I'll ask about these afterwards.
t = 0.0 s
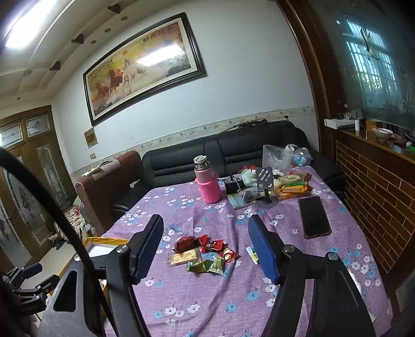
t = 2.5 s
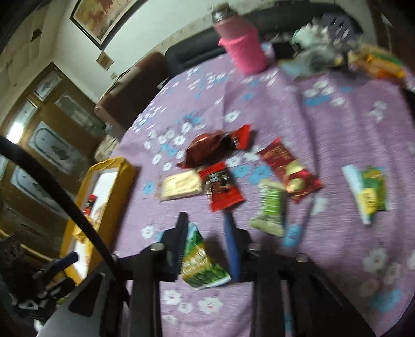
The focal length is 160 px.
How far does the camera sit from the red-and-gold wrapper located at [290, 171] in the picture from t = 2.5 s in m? I'd say 0.14 m.
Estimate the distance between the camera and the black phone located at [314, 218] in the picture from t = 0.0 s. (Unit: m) Approximately 0.35 m.
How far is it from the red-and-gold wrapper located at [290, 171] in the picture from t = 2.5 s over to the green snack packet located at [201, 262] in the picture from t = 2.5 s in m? Best guess: 0.12 m.
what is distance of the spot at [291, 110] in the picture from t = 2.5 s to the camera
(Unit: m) The depth is 0.18 m.
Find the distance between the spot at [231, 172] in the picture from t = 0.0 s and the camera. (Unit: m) Depth: 1.44 m.
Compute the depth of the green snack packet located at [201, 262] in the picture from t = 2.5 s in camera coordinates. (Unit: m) Its depth is about 0.13 m.
